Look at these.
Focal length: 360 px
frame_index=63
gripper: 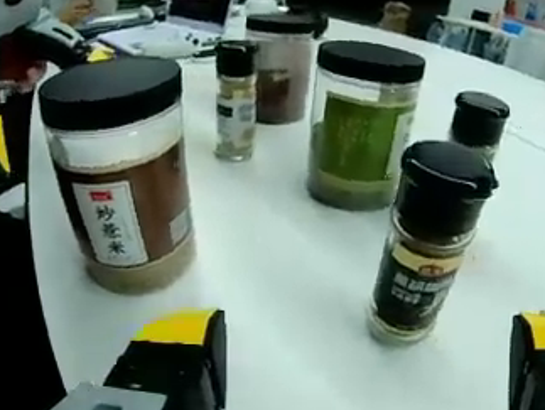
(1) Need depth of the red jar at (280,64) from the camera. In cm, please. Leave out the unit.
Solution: 38.7
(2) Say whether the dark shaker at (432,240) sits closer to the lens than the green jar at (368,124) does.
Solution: yes
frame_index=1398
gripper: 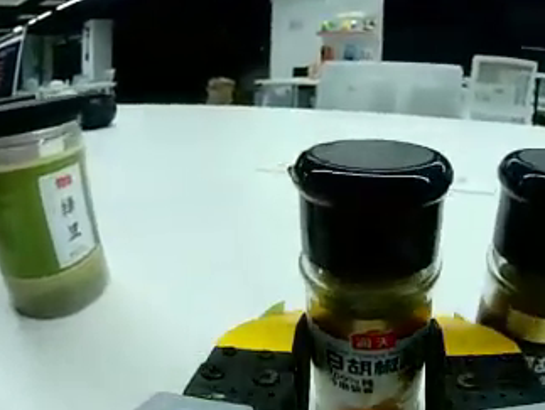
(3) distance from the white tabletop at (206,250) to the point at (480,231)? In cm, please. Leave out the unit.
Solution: 22.1
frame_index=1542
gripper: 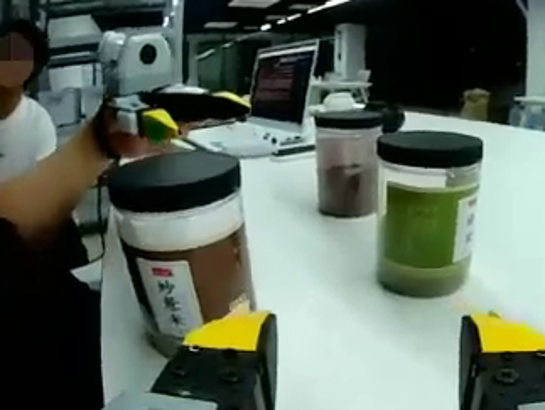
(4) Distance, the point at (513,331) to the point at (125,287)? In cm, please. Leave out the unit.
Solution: 30.7
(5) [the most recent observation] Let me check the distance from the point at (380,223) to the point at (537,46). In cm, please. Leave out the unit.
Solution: 576.3
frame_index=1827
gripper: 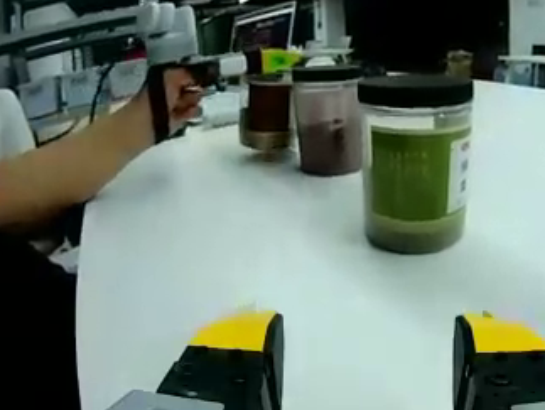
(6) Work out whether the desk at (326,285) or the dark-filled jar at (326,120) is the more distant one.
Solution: dark-filled jar
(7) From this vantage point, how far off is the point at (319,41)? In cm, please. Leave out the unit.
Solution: 524.4
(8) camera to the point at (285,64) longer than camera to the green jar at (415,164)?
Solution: yes
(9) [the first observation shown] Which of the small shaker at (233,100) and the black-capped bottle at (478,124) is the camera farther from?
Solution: small shaker
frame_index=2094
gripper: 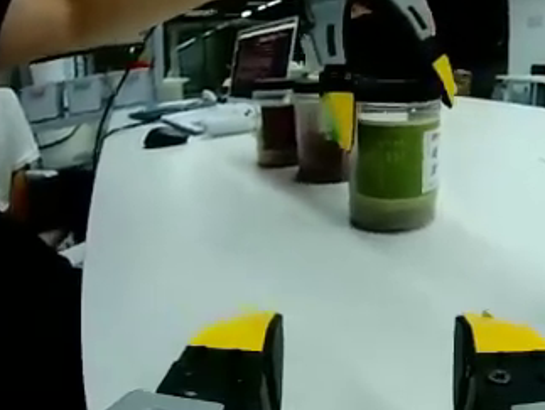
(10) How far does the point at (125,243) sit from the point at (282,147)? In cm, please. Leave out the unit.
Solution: 26.2
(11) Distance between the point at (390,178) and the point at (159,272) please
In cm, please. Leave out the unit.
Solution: 20.3
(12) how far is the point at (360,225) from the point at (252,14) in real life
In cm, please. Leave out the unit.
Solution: 601.5
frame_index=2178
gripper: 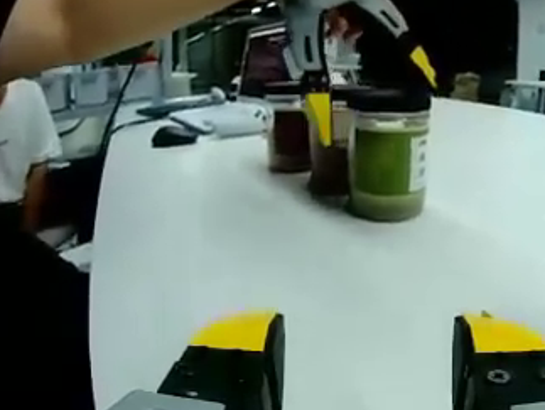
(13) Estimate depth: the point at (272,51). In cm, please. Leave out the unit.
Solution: 92.4
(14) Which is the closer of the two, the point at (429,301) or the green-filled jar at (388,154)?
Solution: point at (429,301)
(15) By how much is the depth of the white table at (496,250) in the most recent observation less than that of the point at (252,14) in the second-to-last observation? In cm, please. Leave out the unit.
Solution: 514.4
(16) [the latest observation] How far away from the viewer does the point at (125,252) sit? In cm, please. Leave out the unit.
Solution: 31.7
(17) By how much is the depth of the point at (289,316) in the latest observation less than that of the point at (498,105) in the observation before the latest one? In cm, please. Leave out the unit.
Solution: 66.9
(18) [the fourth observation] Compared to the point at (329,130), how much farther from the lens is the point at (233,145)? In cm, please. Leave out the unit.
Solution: 18.7
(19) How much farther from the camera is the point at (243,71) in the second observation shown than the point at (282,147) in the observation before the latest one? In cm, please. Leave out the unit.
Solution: 487.0
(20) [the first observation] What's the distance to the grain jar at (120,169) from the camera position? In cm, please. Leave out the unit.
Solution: 15.9
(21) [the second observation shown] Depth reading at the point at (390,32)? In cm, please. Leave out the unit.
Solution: 417.7
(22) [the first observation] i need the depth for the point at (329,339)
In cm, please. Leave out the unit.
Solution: 18.5
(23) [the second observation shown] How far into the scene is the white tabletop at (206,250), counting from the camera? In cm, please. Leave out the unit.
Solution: 27.2
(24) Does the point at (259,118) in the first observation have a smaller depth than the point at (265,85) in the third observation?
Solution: yes
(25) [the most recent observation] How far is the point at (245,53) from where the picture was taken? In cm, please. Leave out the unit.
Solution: 106.7
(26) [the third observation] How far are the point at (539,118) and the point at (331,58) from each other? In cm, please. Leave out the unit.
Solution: 330.2
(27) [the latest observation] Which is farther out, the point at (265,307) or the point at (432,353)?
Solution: point at (265,307)
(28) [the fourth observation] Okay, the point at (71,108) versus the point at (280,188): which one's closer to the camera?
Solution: point at (280,188)
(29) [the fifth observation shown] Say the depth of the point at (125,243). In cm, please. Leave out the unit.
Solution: 32.4
